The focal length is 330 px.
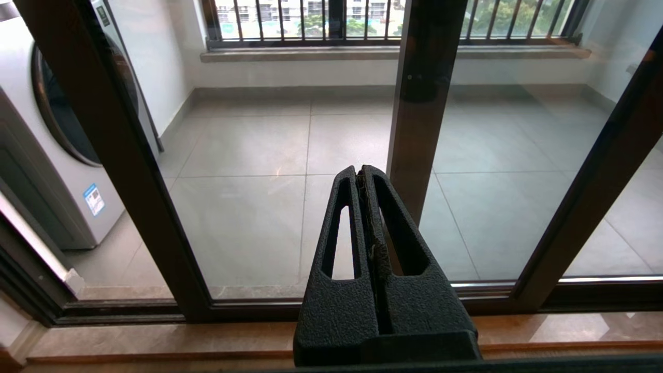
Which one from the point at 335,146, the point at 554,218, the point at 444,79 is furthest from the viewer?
the point at 335,146

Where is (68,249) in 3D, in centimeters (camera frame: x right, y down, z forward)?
(-96.4, 22.4, 119.9)

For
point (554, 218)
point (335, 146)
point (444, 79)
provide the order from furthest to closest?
point (335, 146) → point (554, 218) → point (444, 79)

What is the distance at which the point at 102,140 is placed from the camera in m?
0.574

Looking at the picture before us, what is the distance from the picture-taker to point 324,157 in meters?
1.451

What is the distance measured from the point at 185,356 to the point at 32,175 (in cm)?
70.1

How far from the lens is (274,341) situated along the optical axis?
2.943 ft

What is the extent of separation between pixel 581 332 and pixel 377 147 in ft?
3.169

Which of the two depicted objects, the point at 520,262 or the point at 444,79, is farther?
the point at 520,262

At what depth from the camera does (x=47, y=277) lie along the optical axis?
95.0 cm

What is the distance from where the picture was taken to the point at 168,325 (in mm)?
967

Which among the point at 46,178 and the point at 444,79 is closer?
the point at 444,79

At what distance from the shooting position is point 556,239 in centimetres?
74.9

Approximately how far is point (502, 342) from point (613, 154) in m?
0.598

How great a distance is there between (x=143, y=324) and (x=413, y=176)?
35.23 inches

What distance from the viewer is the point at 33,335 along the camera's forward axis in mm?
907

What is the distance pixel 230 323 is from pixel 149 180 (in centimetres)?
51.9

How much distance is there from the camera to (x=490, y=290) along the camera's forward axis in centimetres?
89.8

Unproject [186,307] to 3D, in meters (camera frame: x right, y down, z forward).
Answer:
(-0.414, 0.338, 0.932)

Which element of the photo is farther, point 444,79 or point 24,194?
point 24,194

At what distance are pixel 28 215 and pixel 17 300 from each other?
0.738 ft

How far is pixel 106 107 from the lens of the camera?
54.1 cm

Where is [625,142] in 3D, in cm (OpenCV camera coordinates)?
(52.1, -8.2, 58.7)
